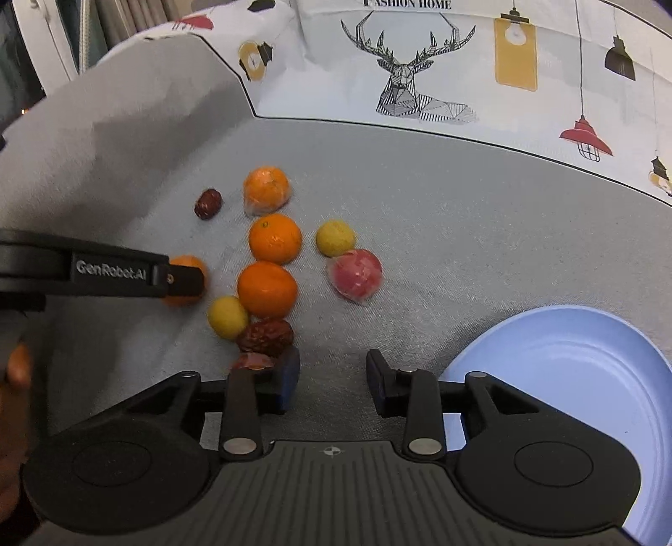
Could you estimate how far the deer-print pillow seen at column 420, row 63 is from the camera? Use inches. approx. 13.2 inches
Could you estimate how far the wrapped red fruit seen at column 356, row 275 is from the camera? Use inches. approx. 7.2 inches
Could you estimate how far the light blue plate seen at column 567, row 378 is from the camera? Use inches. approx. 5.4 inches
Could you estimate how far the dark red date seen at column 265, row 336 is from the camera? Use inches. approx. 6.6 inches
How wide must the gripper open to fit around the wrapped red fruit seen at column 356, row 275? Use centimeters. approx. 3.2 centimeters
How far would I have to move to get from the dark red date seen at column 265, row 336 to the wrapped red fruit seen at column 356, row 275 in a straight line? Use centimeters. approx. 6.2 centimeters
